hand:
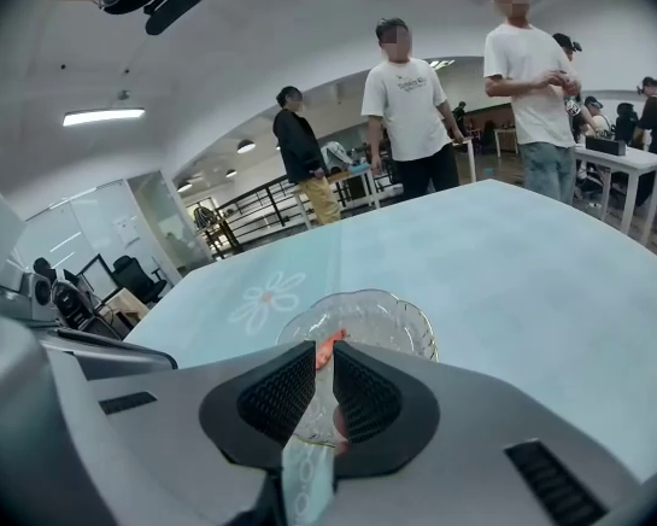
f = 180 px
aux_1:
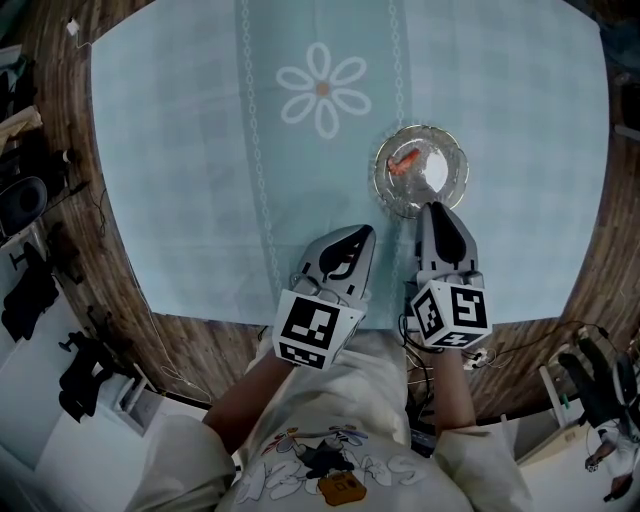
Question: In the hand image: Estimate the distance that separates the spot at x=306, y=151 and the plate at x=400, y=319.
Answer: ~140.4 cm

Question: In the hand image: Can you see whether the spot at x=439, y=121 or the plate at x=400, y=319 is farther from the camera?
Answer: the spot at x=439, y=121

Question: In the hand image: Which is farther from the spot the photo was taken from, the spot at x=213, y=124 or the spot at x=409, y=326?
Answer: the spot at x=213, y=124

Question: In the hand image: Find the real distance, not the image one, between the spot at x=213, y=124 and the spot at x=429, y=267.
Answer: ~358.0 cm

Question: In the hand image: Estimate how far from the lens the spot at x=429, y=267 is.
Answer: ~23.6 cm

